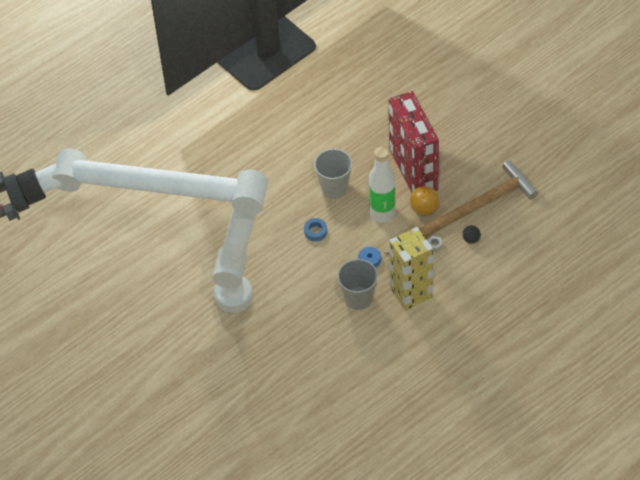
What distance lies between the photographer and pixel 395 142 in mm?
4745

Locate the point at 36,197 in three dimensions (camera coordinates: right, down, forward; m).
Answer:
(-0.624, -0.094, 4.435)

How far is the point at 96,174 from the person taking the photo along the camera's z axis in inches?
173.25

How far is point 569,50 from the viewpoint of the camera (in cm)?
498.8

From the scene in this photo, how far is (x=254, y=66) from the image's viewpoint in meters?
4.987

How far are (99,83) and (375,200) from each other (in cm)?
81.3

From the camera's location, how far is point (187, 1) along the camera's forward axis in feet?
15.305

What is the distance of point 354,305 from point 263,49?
770mm

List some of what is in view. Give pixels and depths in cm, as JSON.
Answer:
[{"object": "monitor", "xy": [228, 39], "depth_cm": 487.7}, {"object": "box", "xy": [413, 142], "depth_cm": 459.4}]

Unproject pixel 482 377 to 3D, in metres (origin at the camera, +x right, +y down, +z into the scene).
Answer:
(0.359, 0.304, 4.456)

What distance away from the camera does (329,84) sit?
16.263 feet

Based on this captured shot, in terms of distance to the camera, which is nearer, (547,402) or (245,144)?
(547,402)

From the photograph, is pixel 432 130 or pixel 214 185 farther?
pixel 432 130

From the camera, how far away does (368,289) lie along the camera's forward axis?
4492 mm

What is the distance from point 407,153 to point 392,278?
0.312 m

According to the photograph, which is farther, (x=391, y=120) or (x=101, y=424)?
(x=391, y=120)

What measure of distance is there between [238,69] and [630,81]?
0.962 meters

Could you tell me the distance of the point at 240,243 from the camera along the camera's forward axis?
4378mm
